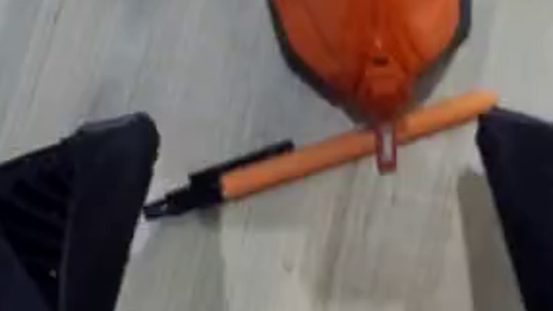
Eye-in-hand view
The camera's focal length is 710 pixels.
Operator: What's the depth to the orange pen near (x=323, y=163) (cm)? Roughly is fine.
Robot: 28
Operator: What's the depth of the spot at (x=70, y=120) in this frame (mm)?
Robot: 303
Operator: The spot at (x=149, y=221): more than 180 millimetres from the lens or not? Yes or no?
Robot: Yes
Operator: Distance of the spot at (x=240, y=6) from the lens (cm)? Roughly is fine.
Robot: 30
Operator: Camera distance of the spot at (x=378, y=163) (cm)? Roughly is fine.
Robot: 28
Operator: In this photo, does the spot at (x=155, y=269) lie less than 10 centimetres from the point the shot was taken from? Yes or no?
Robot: No
